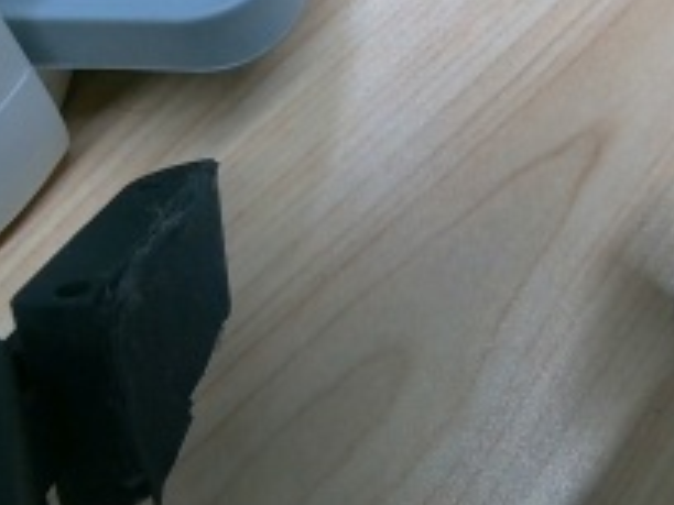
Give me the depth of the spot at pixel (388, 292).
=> About 10.8 centimetres from the camera.
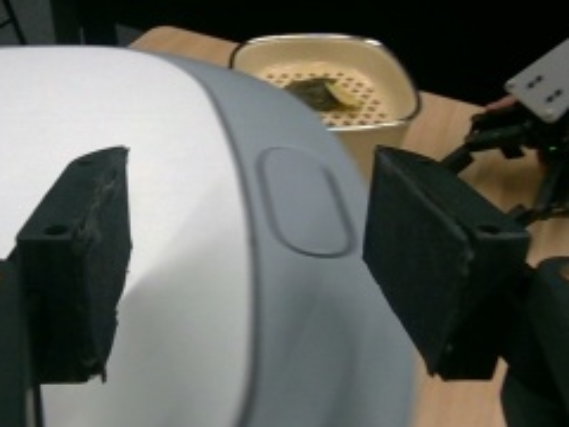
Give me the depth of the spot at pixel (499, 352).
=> About 8.5 centimetres from the camera.
